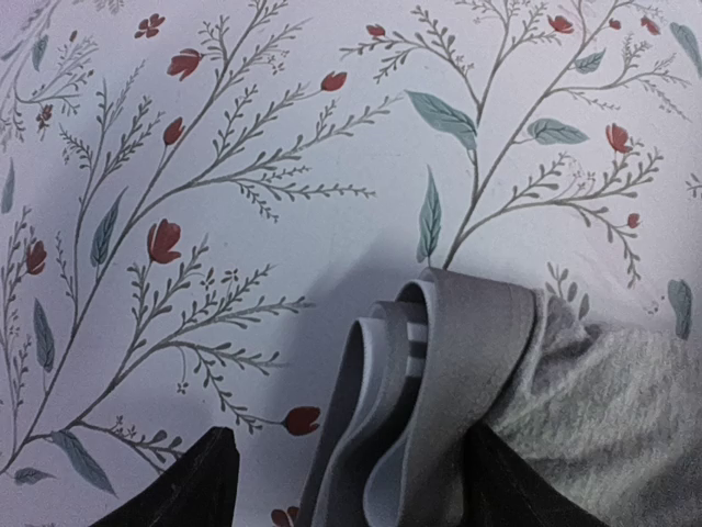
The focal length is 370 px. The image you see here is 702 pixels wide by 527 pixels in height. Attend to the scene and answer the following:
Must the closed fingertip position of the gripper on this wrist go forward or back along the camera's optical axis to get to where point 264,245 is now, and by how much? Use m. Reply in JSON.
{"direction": "forward", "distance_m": 0.020}

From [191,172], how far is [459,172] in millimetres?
89

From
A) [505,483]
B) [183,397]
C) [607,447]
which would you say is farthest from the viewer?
[183,397]

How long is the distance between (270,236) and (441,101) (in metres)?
0.07

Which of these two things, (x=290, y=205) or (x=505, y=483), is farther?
(x=290, y=205)

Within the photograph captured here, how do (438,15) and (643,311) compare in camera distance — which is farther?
(438,15)

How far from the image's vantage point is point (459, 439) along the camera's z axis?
3.37 inches

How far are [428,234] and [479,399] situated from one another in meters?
0.05

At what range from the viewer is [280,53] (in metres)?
0.12

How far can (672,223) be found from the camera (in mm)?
99

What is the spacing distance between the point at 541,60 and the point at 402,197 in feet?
0.25

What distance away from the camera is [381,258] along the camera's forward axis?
0.11m

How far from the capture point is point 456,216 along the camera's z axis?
10.9 cm

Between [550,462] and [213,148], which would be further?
[213,148]

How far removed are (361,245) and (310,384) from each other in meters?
0.04

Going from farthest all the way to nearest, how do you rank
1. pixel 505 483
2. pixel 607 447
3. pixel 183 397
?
pixel 183 397 > pixel 607 447 > pixel 505 483

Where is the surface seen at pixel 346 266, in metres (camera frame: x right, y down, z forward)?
(-0.001, 0.002, 0.110)

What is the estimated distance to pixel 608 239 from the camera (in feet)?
0.34

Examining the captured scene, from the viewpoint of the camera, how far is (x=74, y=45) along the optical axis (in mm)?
142

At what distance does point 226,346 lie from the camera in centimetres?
11.1

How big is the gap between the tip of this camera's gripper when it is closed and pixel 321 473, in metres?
0.01

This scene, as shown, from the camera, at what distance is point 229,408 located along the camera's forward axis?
0.353ft

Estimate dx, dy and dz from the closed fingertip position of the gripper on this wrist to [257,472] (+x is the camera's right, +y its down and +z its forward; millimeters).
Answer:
(-29, 16, 10)

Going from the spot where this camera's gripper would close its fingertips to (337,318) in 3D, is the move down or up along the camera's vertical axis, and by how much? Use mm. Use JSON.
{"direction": "up", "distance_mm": 34}

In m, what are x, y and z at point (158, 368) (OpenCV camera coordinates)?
(-0.064, 0.037, 0.112)

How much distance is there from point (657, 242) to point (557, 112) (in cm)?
5.8

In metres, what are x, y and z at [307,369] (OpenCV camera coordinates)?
(-0.012, 0.033, 0.107)
